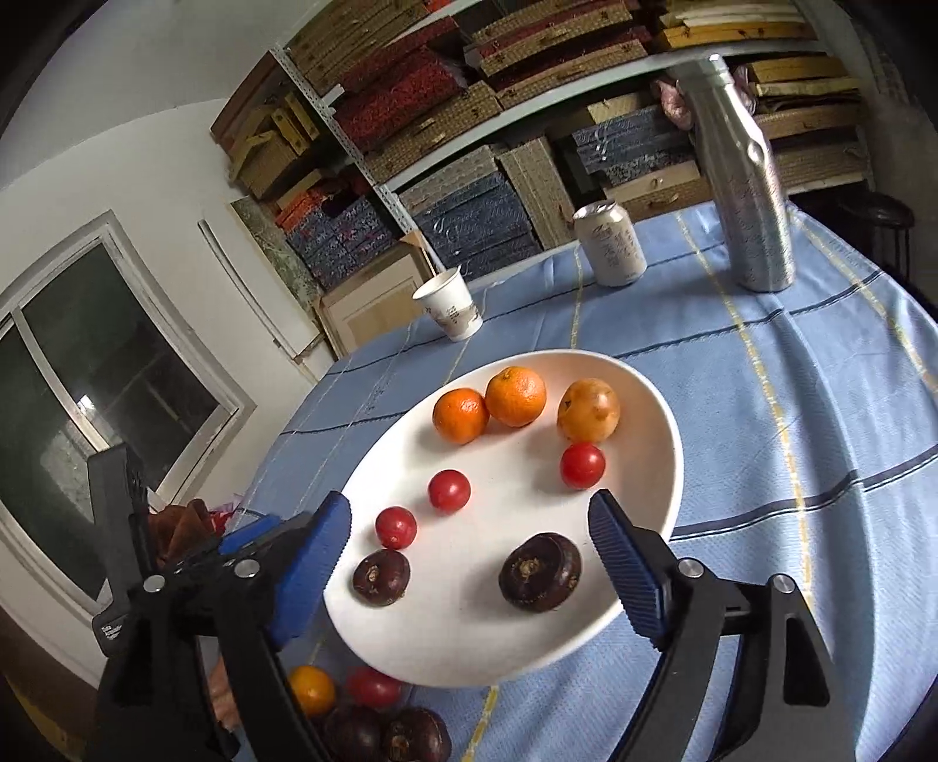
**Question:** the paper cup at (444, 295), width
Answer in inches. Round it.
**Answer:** 2

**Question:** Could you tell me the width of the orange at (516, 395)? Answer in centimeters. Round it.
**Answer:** 5

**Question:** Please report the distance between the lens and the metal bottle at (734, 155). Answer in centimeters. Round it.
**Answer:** 17

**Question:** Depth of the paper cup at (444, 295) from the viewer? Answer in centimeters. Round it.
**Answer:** 45

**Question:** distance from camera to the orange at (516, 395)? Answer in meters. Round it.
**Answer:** 0.26

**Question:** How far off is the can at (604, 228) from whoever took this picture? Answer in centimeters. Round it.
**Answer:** 33

